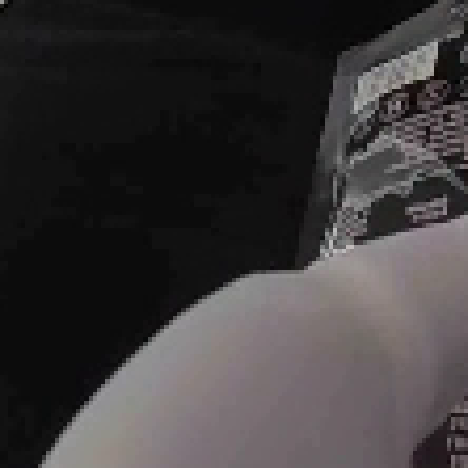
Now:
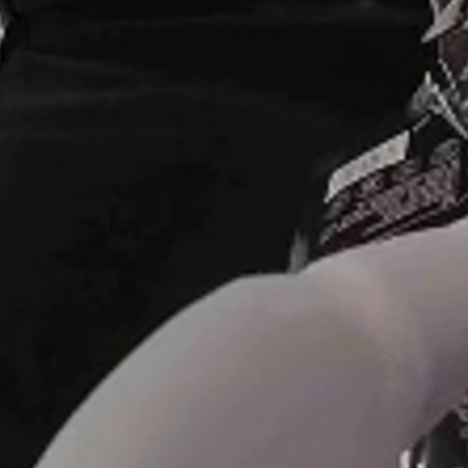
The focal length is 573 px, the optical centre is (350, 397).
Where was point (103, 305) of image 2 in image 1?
[107, 252]
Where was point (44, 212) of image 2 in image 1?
[51, 153]
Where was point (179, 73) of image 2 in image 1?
[193, 17]
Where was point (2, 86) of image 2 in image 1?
[11, 20]
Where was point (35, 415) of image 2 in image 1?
[36, 361]
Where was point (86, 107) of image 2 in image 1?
[97, 47]
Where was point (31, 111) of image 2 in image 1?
[41, 49]
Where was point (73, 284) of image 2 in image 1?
[78, 229]
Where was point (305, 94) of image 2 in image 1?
[321, 46]
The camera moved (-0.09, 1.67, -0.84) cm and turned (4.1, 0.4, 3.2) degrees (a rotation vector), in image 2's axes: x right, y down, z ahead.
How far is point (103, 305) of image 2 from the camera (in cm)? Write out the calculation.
Match in image 1: (107, 252)
Lens distortion: too large to triangulate
Depth ~ 84.3 cm
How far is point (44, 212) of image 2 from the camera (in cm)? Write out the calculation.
Match in image 1: (51, 153)
Lens distortion: too large to triangulate
Depth ~ 95.4 cm
